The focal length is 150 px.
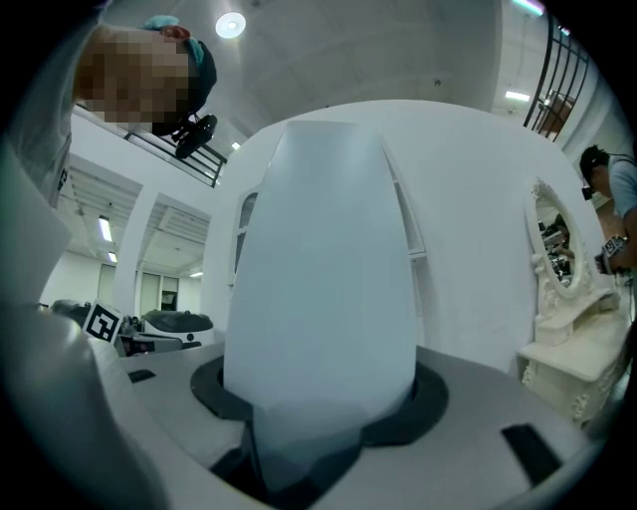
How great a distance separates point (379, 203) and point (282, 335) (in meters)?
0.090

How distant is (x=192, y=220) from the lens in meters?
1.817

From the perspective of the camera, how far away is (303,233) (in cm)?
7.9

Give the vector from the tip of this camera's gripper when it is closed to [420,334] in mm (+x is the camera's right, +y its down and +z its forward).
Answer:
(479, 301, 470)

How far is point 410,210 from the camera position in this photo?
49.0cm

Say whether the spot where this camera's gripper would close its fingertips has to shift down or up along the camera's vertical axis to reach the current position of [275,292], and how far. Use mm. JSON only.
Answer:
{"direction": "up", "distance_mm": 37}

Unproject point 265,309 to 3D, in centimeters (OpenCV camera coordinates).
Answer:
(-2.4, 2.3, 6.4)

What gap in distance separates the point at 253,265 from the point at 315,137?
4.33 inches

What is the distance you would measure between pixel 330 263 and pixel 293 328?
3.5 centimetres

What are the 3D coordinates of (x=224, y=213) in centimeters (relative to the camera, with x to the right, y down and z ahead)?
(-107.1, -50.6, 150.2)

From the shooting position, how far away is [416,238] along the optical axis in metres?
0.480

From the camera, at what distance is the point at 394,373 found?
0.185 feet

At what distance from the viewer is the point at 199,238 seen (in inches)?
92.50

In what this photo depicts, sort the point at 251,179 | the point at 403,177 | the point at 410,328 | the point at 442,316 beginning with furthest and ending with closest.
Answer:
the point at 251,179 > the point at 403,177 > the point at 442,316 > the point at 410,328

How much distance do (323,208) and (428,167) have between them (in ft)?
2.570

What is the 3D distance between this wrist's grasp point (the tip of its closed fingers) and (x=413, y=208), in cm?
62.8

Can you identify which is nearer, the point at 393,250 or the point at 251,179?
the point at 393,250

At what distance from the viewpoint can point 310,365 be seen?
0.190 feet

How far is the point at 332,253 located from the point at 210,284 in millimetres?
1670

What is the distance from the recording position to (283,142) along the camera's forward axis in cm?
10.0

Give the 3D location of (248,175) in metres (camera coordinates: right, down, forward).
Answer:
(-0.764, -0.893, 1.418)

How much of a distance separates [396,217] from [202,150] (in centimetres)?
316.6

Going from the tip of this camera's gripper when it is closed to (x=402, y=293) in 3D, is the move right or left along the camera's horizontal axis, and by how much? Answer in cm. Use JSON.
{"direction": "right", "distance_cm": 4.8}

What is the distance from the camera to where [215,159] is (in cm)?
204.0

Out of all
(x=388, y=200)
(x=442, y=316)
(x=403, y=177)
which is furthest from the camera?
(x=403, y=177)

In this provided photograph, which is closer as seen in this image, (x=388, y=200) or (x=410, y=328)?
(x=410, y=328)
